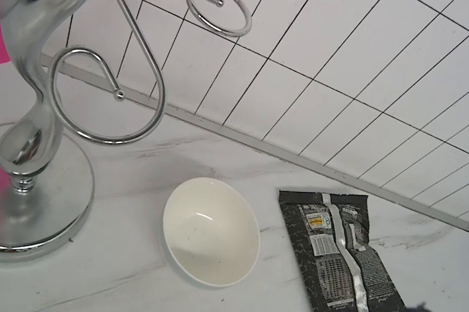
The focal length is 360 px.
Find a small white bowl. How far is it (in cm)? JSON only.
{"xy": [211, 231], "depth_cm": 45.9}
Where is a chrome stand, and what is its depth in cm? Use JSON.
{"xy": [17, 184], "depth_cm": 38.0}
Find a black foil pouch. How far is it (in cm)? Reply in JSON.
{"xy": [351, 292], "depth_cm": 50.7}
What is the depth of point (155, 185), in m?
0.480
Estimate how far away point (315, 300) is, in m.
0.481
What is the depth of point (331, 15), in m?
0.472
